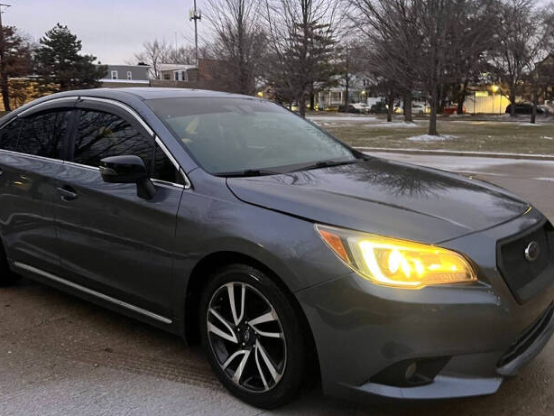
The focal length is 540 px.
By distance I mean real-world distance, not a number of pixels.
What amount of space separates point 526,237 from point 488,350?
0.66 meters

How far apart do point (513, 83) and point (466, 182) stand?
1733 inches

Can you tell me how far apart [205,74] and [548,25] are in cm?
2570

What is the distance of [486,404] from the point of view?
279 cm

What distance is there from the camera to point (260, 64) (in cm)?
2405

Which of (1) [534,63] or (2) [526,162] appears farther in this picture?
(1) [534,63]

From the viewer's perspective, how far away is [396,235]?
242 centimetres

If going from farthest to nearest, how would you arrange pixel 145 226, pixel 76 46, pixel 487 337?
pixel 76 46 → pixel 145 226 → pixel 487 337

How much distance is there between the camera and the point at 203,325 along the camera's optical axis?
300cm

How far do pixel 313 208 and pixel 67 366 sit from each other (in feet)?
6.06

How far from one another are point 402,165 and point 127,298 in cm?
204

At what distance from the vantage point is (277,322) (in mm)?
2634

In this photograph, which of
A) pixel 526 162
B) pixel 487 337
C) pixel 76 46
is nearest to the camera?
pixel 487 337

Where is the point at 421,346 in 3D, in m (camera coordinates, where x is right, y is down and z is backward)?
(0.61, 0.58, -2.30)

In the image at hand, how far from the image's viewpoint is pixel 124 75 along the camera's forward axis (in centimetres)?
7577

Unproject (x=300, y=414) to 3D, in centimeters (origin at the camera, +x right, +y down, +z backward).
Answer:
(12, 103, -276)

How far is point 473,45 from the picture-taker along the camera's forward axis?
2182 cm

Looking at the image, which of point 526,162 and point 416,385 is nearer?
point 416,385

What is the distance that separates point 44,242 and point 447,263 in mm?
2778

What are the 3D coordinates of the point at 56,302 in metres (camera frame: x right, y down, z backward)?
(-1.72, 0.74, -4.31)

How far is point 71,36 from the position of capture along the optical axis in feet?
174

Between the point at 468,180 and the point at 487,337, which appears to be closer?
the point at 487,337

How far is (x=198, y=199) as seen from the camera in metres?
2.92
